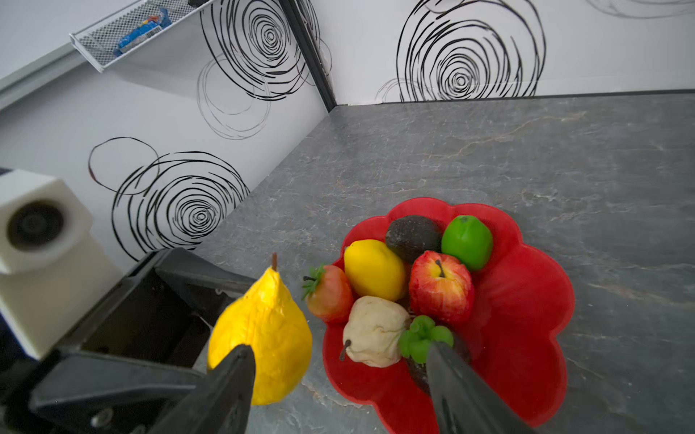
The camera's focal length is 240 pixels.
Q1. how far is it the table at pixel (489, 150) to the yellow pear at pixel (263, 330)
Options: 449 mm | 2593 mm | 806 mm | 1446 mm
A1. 449 mm

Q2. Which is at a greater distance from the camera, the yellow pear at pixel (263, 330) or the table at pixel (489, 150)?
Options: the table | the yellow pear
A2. the table

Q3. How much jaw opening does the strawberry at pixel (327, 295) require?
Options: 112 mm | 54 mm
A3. 54 mm

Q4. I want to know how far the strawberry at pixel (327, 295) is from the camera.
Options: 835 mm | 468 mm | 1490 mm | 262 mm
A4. 262 mm

